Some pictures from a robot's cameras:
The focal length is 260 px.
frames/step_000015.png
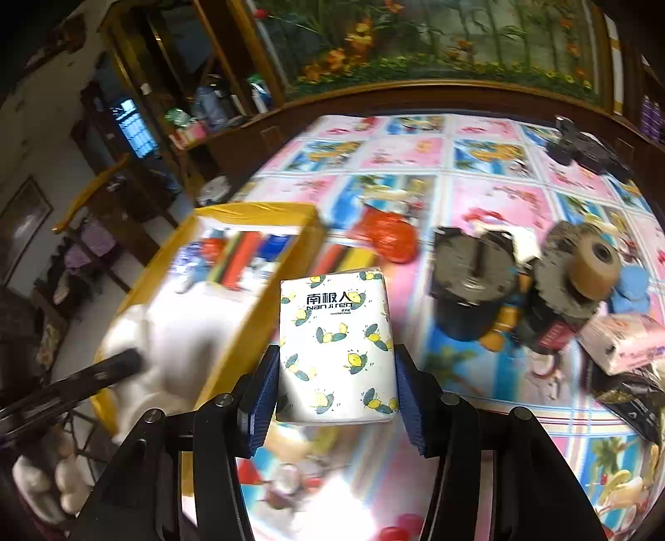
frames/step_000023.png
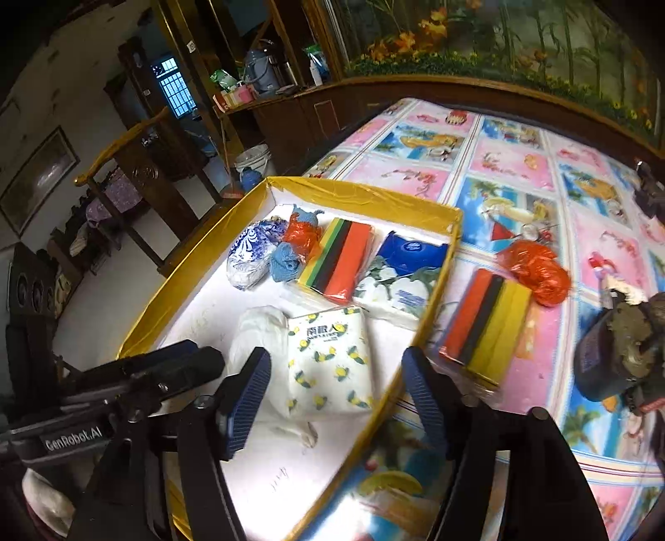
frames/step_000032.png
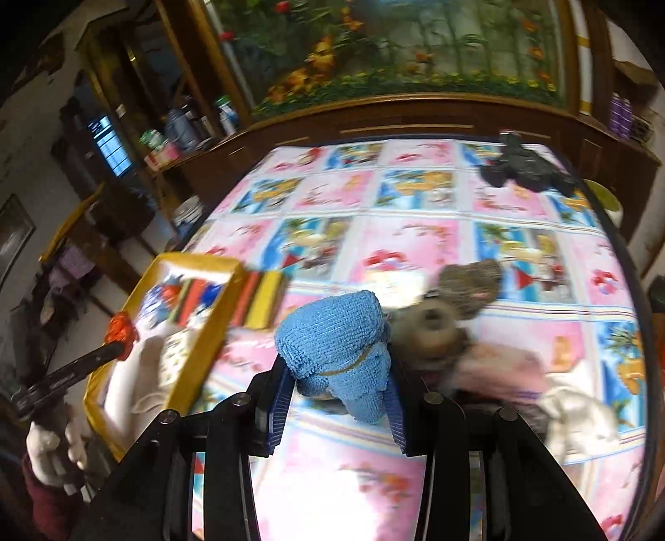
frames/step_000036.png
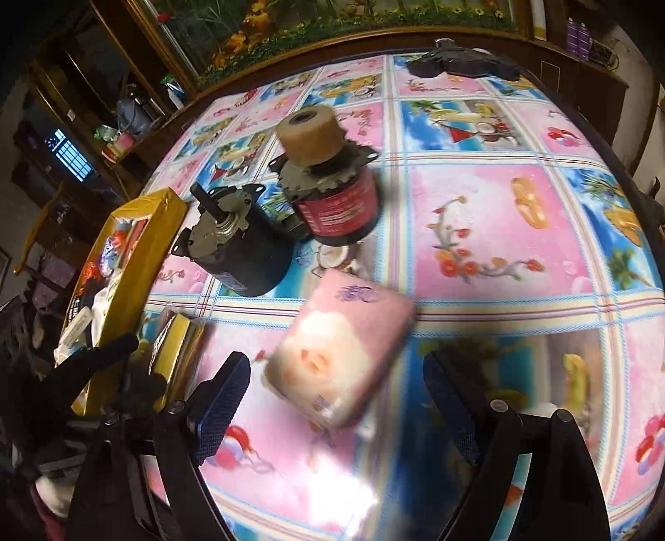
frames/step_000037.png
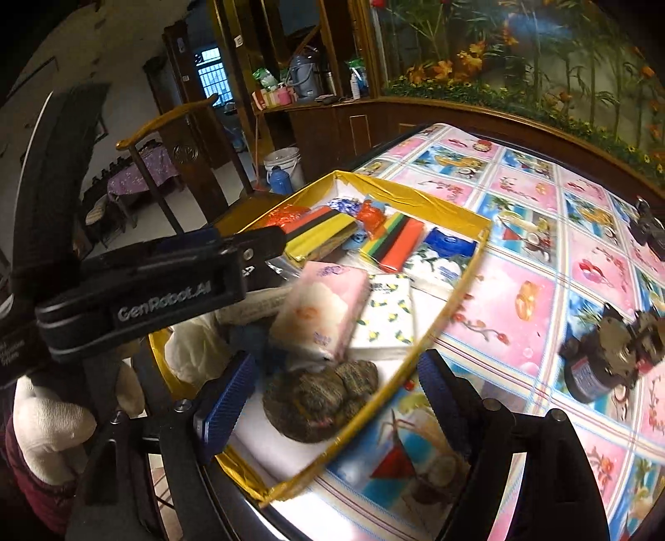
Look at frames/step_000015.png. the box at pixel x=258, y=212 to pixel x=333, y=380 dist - 10.3 in
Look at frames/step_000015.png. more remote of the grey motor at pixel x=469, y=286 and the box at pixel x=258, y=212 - The box
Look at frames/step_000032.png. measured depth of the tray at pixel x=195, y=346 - 10.2 in
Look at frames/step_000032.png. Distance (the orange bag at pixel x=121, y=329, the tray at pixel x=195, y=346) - 4.1 in
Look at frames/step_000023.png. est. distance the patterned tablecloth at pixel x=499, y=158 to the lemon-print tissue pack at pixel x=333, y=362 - 14.2 in
